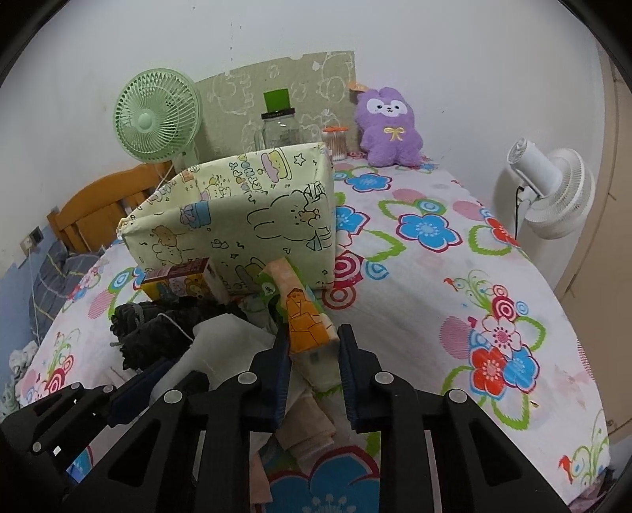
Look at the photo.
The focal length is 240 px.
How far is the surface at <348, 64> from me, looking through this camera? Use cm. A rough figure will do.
43 cm
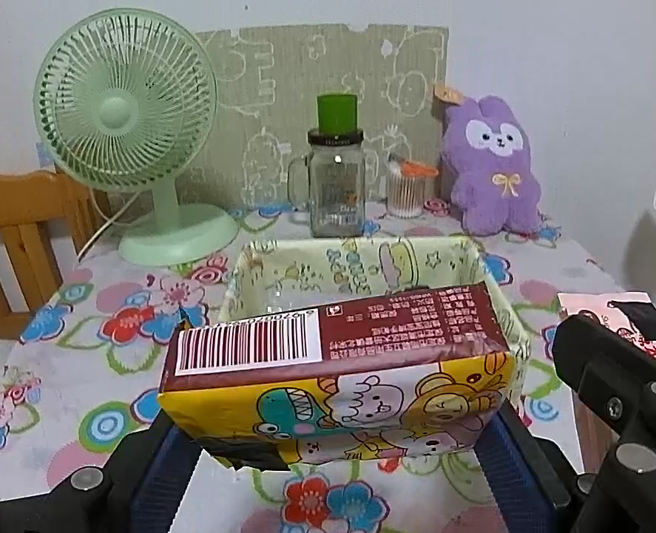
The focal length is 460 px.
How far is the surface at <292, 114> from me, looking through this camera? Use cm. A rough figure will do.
66 cm
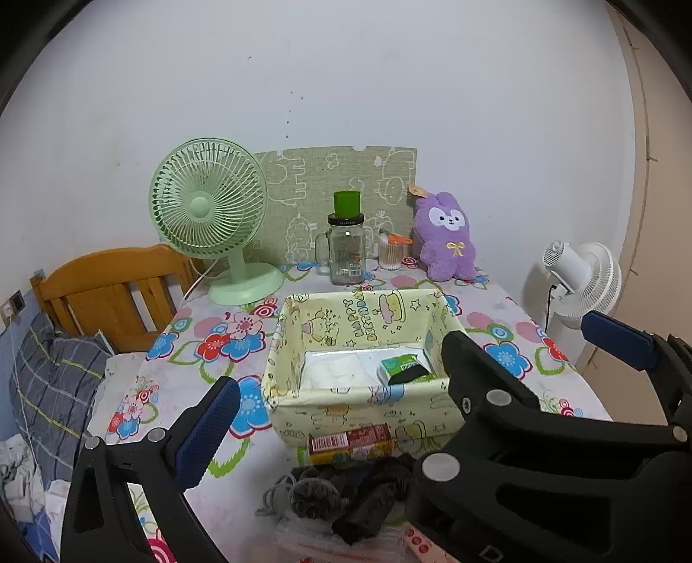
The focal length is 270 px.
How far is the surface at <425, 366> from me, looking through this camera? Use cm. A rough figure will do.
33 cm
